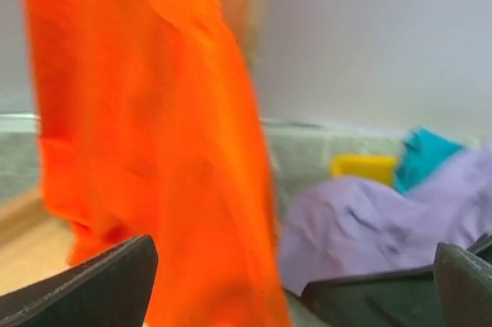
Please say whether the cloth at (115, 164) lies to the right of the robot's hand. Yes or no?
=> No.
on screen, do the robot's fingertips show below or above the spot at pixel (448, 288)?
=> Above.
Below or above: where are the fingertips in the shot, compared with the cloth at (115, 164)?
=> Below.
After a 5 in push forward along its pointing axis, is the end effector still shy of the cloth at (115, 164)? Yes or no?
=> Yes.
